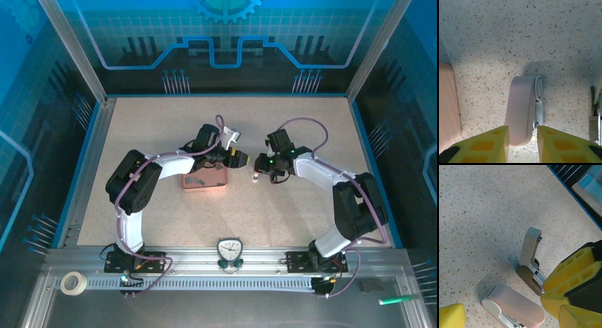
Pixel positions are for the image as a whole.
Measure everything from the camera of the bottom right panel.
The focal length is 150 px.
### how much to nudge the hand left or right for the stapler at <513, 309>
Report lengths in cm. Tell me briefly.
The TCP must translate sideways to align with the stapler at <513, 309>, by 0.2 cm right.

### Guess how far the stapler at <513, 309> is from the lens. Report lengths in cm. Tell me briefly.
The stapler at <513, 309> appears at a camera distance of 15.9 cm.

